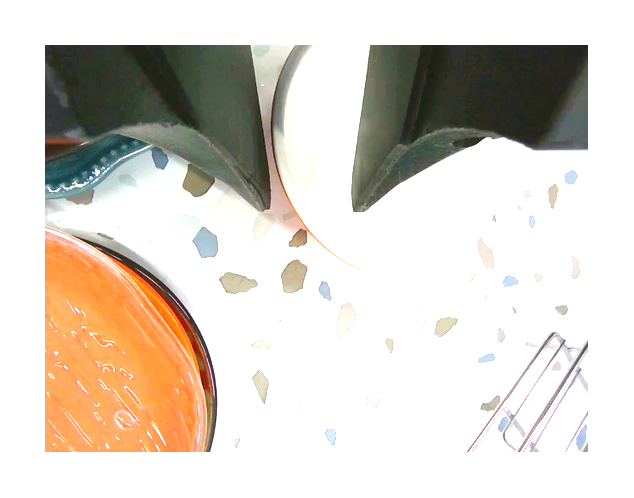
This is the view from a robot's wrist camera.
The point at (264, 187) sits 0.136 m from the camera.
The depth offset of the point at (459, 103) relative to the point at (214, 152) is -0.032 m.
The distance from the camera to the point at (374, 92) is 0.107 m.
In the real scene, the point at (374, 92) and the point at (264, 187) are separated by 0.055 m, point to point.
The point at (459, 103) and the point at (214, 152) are 0.056 m apart.
